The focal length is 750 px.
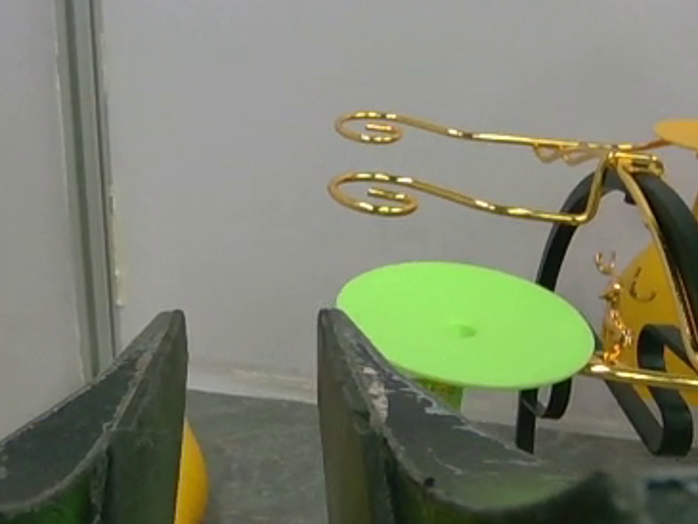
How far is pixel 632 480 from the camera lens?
38mm

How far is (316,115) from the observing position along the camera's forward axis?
63.8 cm

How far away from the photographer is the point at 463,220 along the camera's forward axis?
0.644 metres

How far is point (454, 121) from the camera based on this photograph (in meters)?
0.620

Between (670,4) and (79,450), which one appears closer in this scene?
(79,450)

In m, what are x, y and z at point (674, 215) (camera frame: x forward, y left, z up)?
(0.278, -0.114, 0.017)

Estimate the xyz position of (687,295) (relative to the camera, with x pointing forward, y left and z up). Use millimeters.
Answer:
(261, -111, -11)

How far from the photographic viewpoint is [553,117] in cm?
60.6

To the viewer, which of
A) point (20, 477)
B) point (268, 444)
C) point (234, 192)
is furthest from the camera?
point (234, 192)

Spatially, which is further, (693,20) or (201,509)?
(693,20)

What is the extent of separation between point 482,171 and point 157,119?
291mm

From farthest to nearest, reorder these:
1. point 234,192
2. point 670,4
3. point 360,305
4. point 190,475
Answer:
point 234,192 > point 670,4 > point 190,475 > point 360,305

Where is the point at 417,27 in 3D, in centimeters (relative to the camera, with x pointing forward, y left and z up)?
(60.1, -5.4, 18.8)

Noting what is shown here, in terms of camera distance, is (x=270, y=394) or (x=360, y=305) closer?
(x=360, y=305)

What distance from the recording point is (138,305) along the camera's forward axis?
0.729 meters

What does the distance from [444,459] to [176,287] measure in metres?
0.660

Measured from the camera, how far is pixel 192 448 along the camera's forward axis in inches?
20.41

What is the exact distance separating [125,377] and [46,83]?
58.7 cm

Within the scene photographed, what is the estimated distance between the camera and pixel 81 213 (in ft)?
2.223

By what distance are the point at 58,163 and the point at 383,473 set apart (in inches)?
24.89

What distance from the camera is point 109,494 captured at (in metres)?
0.078

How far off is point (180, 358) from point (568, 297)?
55.3 cm

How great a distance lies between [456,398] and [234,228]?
50.1 centimetres
